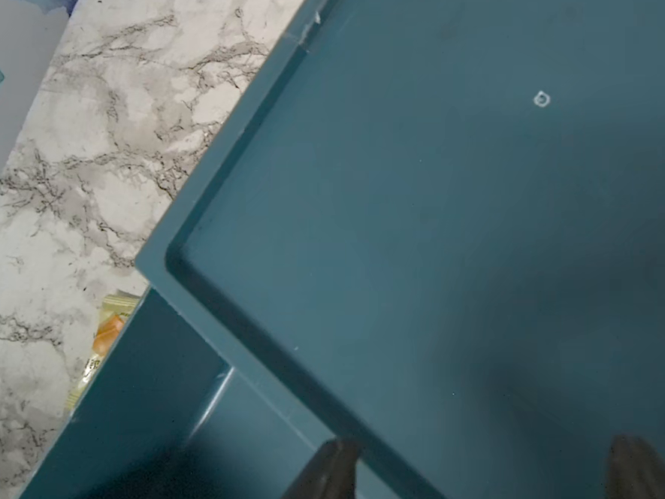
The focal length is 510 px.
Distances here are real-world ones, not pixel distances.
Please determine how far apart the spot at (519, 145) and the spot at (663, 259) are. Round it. 0.04 m
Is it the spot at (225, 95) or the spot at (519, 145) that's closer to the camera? The spot at (519, 145)
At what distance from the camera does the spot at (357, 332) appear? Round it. 0.14 m
